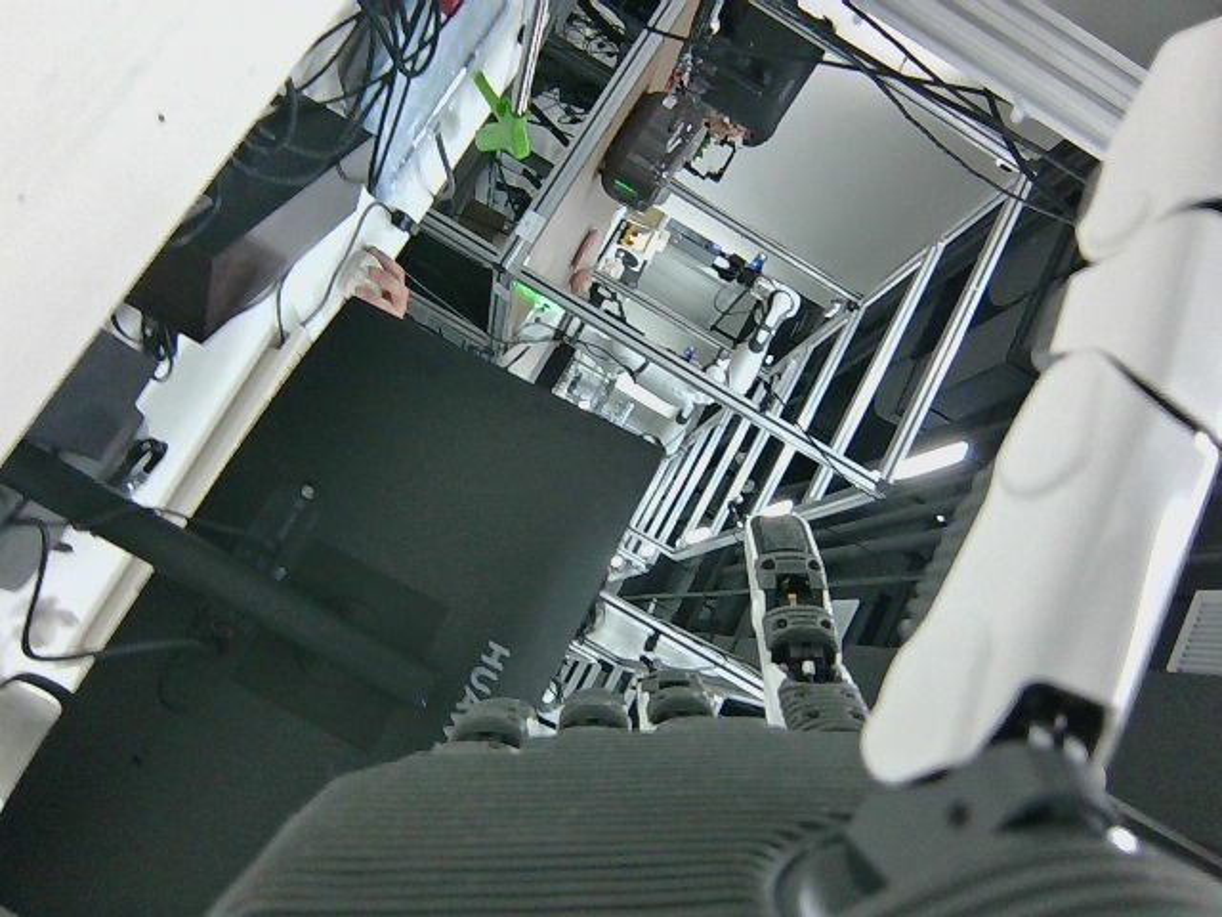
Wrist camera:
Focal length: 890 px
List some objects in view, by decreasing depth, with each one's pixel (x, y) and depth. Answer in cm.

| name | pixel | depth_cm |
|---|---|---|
| green plastic clamp | [506, 130] | 115.9 |
| ceiling light | [1123, 839] | 6.9 |

